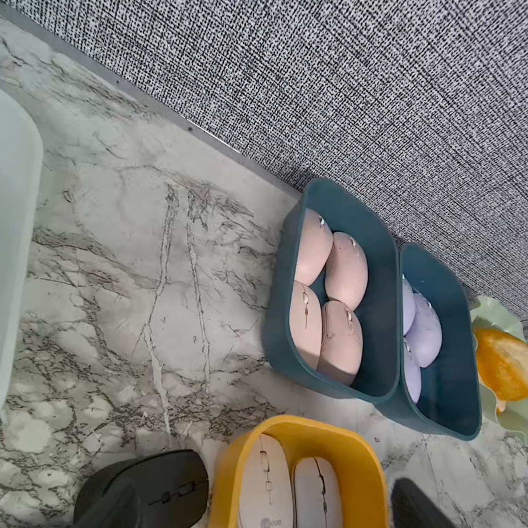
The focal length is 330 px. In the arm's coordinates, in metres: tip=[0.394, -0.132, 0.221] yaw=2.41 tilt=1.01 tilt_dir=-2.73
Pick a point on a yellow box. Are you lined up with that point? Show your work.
Yellow box: at (306, 437)
Spot straight below the gripper: (108, 473)
Error right in the image ~ 0.162 m
Error up in the image ~ 0.027 m
Image right, in the arm's axes = (cos(yaw), sin(yaw)) = (cos(2.41), sin(2.41)) = (-0.744, 0.668)
Image up, in the arm's axes = (-sin(yaw), cos(yaw)) = (-0.668, -0.744)
Move = error right * image right + error up * image up = 0.162 * (-0.744, 0.668) + 0.027 * (-0.668, -0.744) = (-0.139, 0.088) m
Goal = tip + move = (0.394, -0.132) + (-0.139, 0.088) = (0.255, -0.044) m
Length of the move = sqrt((-0.139)**2 + 0.088**2) = 0.165 m
Lined up (within 0.02 m)? 0.165 >= 0.02, so no
